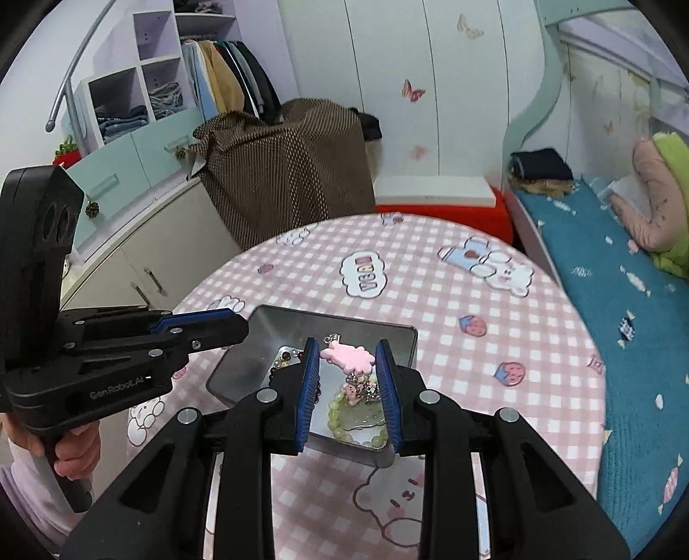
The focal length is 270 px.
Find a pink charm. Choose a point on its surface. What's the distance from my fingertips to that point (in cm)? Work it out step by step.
Where the fingertips would meet: at (346, 353), depth ≈ 12.9 cm
Pink charm: at (350, 358), depth ≈ 12.8 cm
Forward = object depth − fingertip depth = 12.8 − 12.9 = -0.1 cm
Right of the fingertips ≈ 0.2 cm
Down from the fingertips ≈ 0.2 cm
Distance = √(forward² + right² + down²) = √((-0.1)² + 0.2² + 0.2²) = 0.3 cm
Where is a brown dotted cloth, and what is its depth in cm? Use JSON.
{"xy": [276, 179], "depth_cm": 81.9}
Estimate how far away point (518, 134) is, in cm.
101.8
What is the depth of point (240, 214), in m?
1.008
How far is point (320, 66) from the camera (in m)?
1.083
